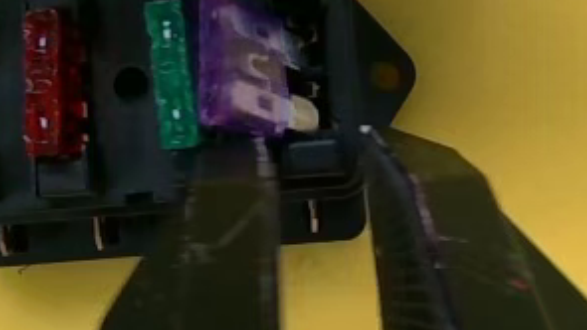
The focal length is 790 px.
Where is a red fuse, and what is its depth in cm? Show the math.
Position in the image: (56, 112)
Opposite edges: (55, 10), (55, 158)
Span in pixels = 158 - 10 = 148 px
Physical span ≈ 2.1 cm
Distance = focal length × physical span / span in pixels = 790 × 2.1 / 148 = 11.2 cm
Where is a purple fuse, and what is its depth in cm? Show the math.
Position in the image: (245, 44)
Opposite edges: (258, 10), (258, 134)
Span in pixels = 134 - 10 = 124 px
Physical span ≈ 1.8 cm
Distance = focal length × physical span / span in pixels = 790 × 1.8 / 124 = 11.5 cm
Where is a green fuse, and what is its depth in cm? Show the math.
Position in the image: (166, 24)
Opposite edges: (163, 1), (181, 147)
Span in pixels = √((181 - 163)² + (147 - 1)²) = 147 px
Physical span ≈ 2.1 cm
Distance = focal length × physical span / span in pixels = 790 × 2.1 / 147 = 11.3 cm
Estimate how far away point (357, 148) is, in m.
0.112
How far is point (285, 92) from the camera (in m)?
0.111
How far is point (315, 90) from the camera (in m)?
0.116
